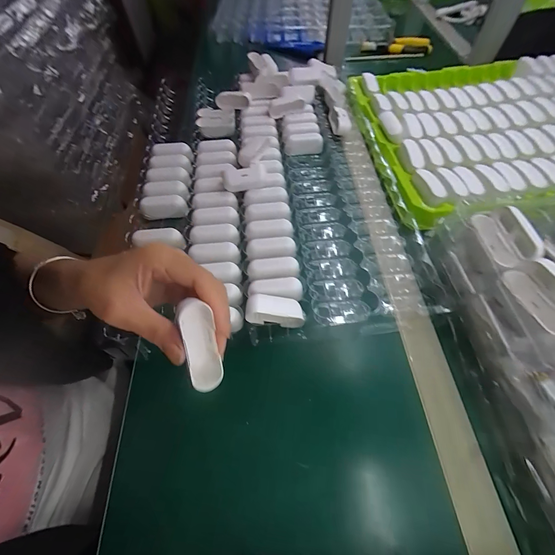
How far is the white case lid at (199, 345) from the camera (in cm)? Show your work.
Opposite edges: (188, 298), (212, 391)
True size ≈ 6.9 cm
Size in pixels = √((212 − 188)² + (391 − 298)²) = 96 px
Focal length ≈ 270 px
Distance = focal length × true size / size in pixels = 270 × 6.9 / 96 = 19.4 cm
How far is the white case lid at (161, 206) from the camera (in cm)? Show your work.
Opposite edges: (139, 210), (187, 205)
True size ≈ 7.0 cm
Size in pixels = √((187 − 139)² + (210 − 205)²) = 48 px
Distance = focal length × true size / size in pixels = 270 × 7.0 / 48 = 39.4 cm
